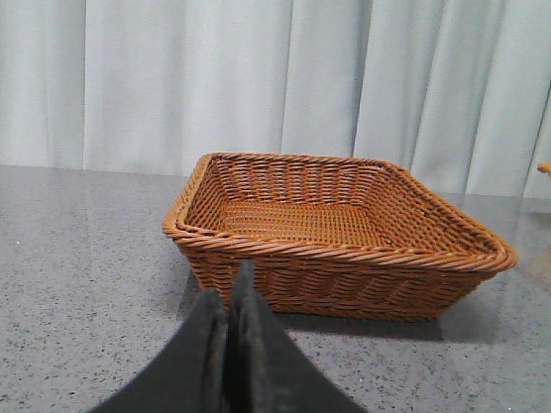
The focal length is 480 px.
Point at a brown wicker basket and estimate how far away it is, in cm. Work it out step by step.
Position in the image: (333, 261)
Edge pixels: (162, 224), (513, 249)
Size in pixels = √((513 - 162)² + (249 - 224)²) = 352 px
True size ≈ 24.0 cm
Depth = focal length · true size / size in pixels = 480 · 24.0 / 352 = 32.7 cm
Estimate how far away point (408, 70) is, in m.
0.74
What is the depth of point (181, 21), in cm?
72.9
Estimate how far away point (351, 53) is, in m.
0.74
